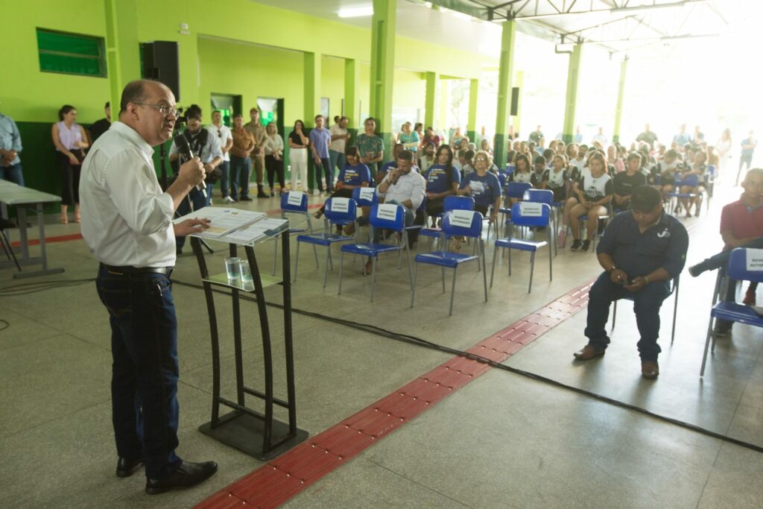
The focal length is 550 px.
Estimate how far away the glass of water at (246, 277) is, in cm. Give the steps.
Opposite edges: (242, 259), (249, 291)
Actual span ≈ 15.6 cm
Span in pixels = √((249 − 242)² + (291 − 259)²) = 33 px
Distance from the camera = focal length × actual span ÷ span in pixels = 550 × 15.6 ÷ 33 = 260.0 cm
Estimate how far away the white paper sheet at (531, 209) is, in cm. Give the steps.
Opposite edges: (519, 208), (542, 209)
Actual span ≈ 25.7 cm
Span in pixels = √((542 − 519)² + (209 − 208)²) = 23 px
Distance from the camera = focal length × actual span ÷ span in pixels = 550 × 25.7 ÷ 23 = 614.6 cm
